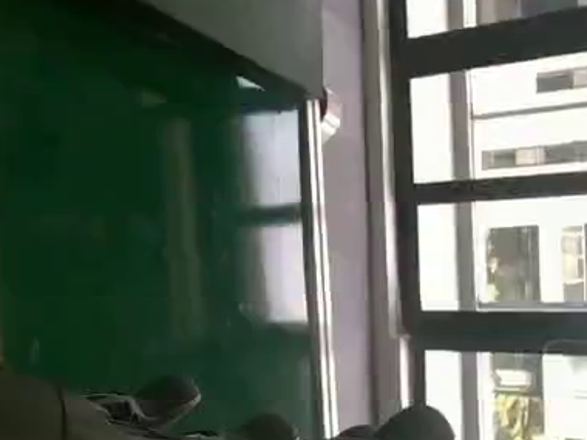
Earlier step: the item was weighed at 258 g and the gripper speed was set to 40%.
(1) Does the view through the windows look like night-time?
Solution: No, it is daylight.
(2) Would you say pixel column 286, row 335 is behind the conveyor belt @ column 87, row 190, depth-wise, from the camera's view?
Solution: Yes
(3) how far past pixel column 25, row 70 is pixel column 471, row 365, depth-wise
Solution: 89.2 in
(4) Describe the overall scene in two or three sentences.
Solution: A glossy dark green surface with a pale metallic-looking edge fills much of the left side, and dark rounded shapes show along the bottom. On the right, dark-framed windows let in bright daylight and show a pale building outside.
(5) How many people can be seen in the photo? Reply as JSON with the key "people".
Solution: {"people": 0}
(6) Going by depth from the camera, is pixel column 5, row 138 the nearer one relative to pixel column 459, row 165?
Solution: Yes
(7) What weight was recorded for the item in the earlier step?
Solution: The item was recorded as weighing 258 g.
